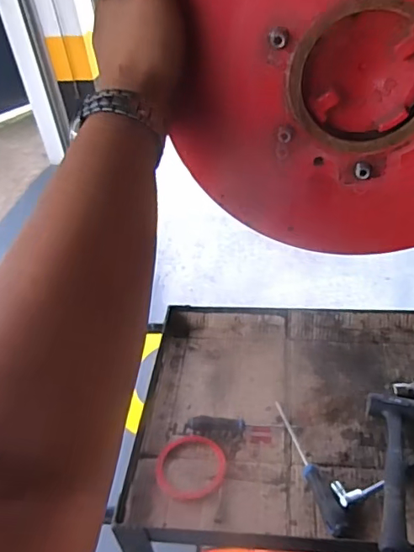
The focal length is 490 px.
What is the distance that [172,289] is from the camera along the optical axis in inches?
95.91

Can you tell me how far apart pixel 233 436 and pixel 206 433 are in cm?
4.7

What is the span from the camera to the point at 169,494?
0.771 meters

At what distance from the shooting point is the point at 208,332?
103.5 cm

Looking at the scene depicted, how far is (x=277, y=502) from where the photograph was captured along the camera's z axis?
2.397 feet

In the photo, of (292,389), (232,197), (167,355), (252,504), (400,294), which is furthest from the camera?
(400,294)

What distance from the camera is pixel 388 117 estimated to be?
0.378m

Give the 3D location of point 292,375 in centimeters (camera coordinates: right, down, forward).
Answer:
(16.0, 18.7, 90.9)

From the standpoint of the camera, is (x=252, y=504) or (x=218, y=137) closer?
(x=218, y=137)

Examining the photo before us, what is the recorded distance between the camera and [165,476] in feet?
2.593

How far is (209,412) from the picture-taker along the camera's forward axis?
2.892 ft

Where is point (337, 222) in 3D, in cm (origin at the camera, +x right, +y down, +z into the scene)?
(11.7, -4.8, 43.5)

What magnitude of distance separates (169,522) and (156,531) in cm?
2.6

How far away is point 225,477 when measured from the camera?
0.779m

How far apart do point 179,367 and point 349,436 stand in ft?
1.117

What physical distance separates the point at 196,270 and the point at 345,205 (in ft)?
6.951

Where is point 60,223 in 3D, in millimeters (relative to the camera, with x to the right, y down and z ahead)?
(-83, -29, 283)

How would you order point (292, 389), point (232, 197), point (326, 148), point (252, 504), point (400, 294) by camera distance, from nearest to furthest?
point (326, 148)
point (232, 197)
point (252, 504)
point (292, 389)
point (400, 294)

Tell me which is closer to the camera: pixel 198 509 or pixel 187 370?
pixel 198 509

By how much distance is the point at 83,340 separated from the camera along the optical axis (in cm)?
26.9

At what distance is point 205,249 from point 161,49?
2298 mm

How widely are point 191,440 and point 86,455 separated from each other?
609mm

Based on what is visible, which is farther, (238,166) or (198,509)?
(198,509)
